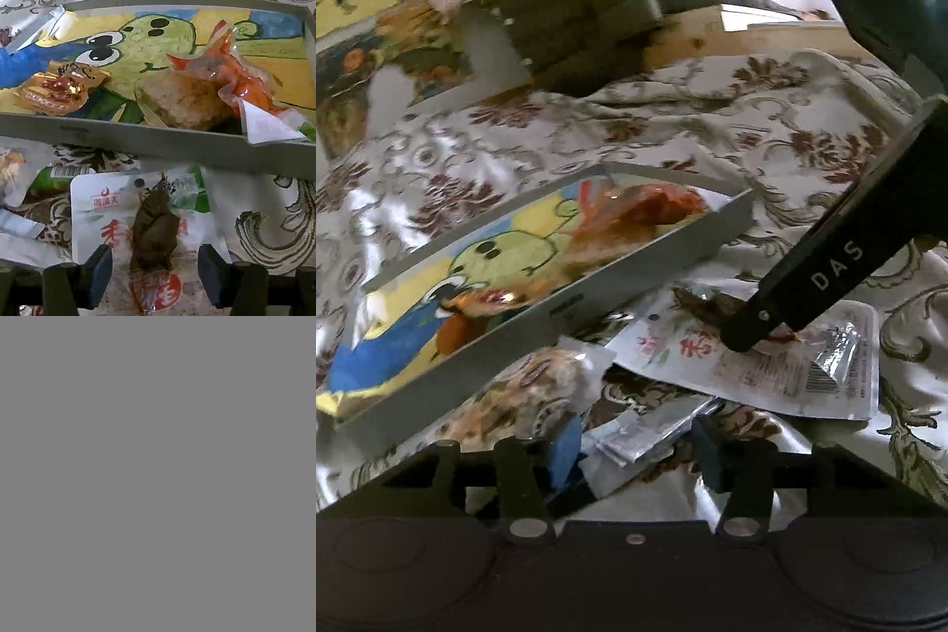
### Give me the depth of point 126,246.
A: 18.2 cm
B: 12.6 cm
A

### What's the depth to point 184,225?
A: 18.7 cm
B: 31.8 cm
A

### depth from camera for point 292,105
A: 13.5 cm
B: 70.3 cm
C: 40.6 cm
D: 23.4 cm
D

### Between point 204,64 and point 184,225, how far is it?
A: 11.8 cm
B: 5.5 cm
A

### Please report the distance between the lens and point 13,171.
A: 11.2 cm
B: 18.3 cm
B

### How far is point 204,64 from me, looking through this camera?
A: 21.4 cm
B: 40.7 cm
A

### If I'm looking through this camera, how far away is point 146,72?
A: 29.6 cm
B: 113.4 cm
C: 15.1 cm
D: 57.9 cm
A

